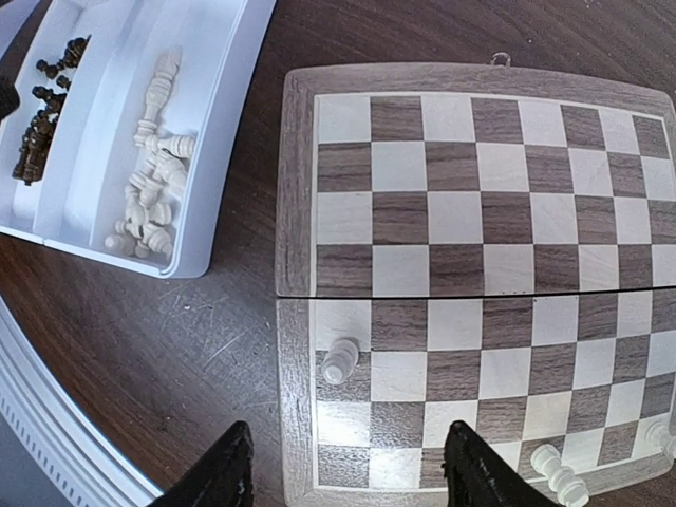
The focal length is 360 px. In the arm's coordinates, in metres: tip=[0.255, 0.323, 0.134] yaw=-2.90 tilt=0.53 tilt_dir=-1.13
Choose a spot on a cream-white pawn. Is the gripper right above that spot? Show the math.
Cream-white pawn: at (571, 490)
Spot straight below the gripper: (369, 368)
Gap right in the image ≈ 0.106 m
Gap up in the image ≈ -0.064 m
Image right, in the arm's axes = (cos(yaw), sin(yaw)) = (cos(-2.90), sin(-2.90)) = (-0.971, -0.239)
Image up, in the arm's axes = (-sin(yaw), cos(yaw)) = (0.239, -0.971)
Move = gap right × image right + gap up × image up = 0.106 × (-0.971, -0.239) + (-0.064) × (0.239, -0.971) = (-0.118, 0.037) m
New position = tip + move = (0.255, 0.323) + (-0.118, 0.037) = (0.137, 0.360) m
Distance to move = √((-0.118)² + 0.037²) = 0.124 m
Lined up (within 0.02 m)? 0.124 ≥ 0.02, so no
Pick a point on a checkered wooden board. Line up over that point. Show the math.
Checkered wooden board: at (449, 194)
Spot straight below the gripper: (369, 368)
Gap right in the image ≈ 0.047 m
Gap up in the image ≈ 0.095 m
Image right, in the arm's axes = (cos(yaw), sin(yaw)) = (cos(-2.90), sin(-2.90)) = (-0.971, -0.239)
Image up, in the arm's axes = (-sin(yaw), cos(yaw)) = (0.239, -0.971)
Move = gap right × image right + gap up × image up = 0.047 × (-0.971, -0.239) + 0.095 × (0.239, -0.971) = (-0.023, -0.103) m
New position = tip + move = (0.255, 0.323) + (-0.023, -0.103) = (0.232, 0.220) m
Distance to move = √((-0.023)² + (-0.103)²) = 0.106 m
Lined up to begin with (within 0.02 m)? 0.106 ≥ 0.02, so no
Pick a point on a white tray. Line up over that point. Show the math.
White tray: at (69, 211)
Spot straight below the gripper: (369, 368)
Gap right in the image ≈ -0.255 m
Gap up in the image ≈ 0.109 m
Image right, in the arm's axes = (cos(yaw), sin(yaw)) = (cos(-2.90), sin(-2.90)) = (-0.971, -0.239)
Image up, in the arm's axes = (-sin(yaw), cos(yaw)) = (0.239, -0.971)
Move = gap right × image right + gap up × image up = -0.255 × (-0.971, -0.239) + 0.109 × (0.239, -0.971) = (0.274, -0.045) m
New position = tip + move = (0.255, 0.323) + (0.274, -0.045) = (0.529, 0.278) m
Distance to move = √(0.274² + (-0.045)²) = 0.278 m
Lined up to begin with (within 0.02 m)? 0.278 ≥ 0.02, so no
